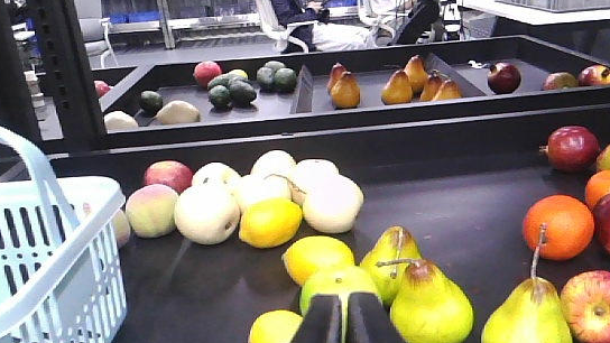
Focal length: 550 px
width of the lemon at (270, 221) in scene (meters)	0.080
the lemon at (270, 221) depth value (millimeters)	716
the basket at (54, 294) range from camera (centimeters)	44.0
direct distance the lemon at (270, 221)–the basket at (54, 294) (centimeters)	31.0
